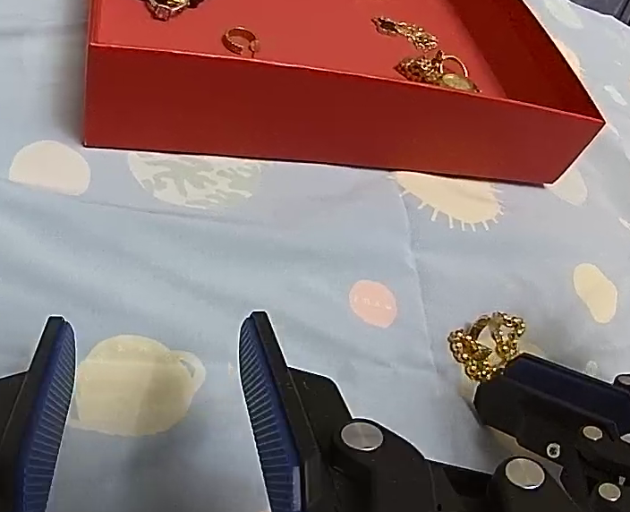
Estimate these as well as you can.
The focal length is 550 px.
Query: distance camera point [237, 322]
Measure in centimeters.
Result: 17.8 cm
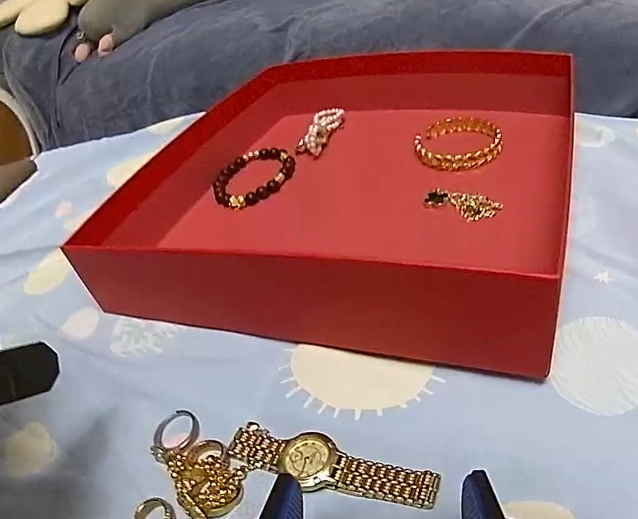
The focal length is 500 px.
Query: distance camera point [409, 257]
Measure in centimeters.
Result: 23.9 cm
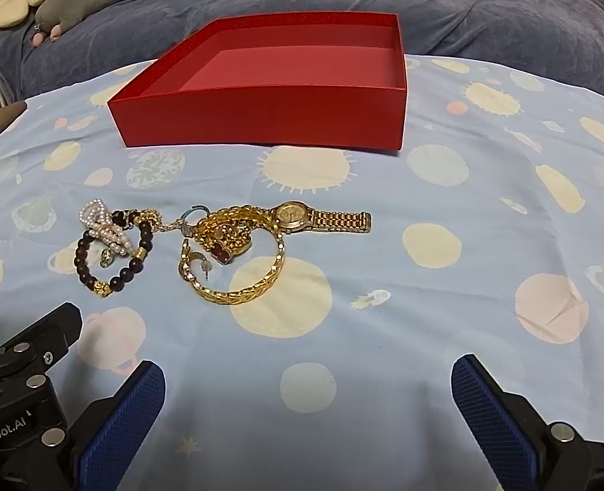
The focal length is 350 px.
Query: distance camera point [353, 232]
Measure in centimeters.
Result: 20.0 cm
